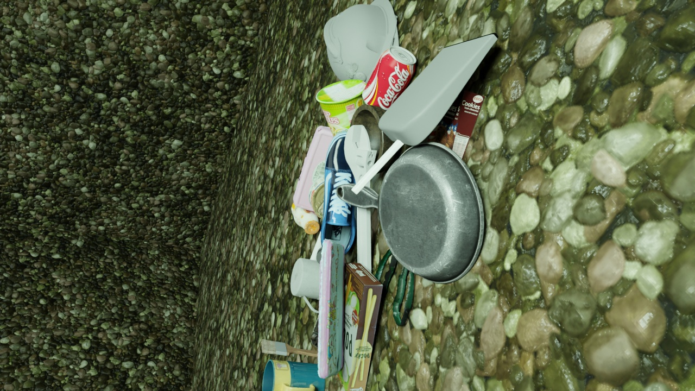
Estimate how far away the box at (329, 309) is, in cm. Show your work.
Endpoints: (332, 240), (330, 376)
Physical span ≈ 22.5 cm
Apparent span = √((332 − 330)² + (376 − 240)²) = 136 px
Focal length ≈ 500 px
Distance = focal length × physical span ÷ apparent span = 500 × 22.5 ÷ 136 = 82.7 cm
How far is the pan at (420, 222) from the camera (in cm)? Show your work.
Endpoints: (337, 187), (476, 260)
Physical span ≈ 22.9 cm
Apparent span = √((476 − 337)² + (260 − 187)²) = 157 px
Distance = focal length × physical span ÷ apparent span = 500 × 22.9 ÷ 157 = 72.9 cm
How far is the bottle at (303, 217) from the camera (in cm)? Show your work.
Endpoints: (291, 204), (319, 230)
Physical span ≈ 8.9 cm
Apparent span = √((319 − 291)² + (230 − 204)²) = 38 px
Distance = focal length × physical span ÷ apparent span = 500 × 8.9 ÷ 38 = 117.1 cm
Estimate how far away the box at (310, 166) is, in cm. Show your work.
Endpoints: (323, 125), (301, 208)
Physical span ≈ 19.3 cm
Apparent span = √((323 − 301)² + (208 − 125)²) = 86 px
Distance = focal length × physical span ÷ apparent span = 500 × 19.3 ÷ 86 = 112.2 cm
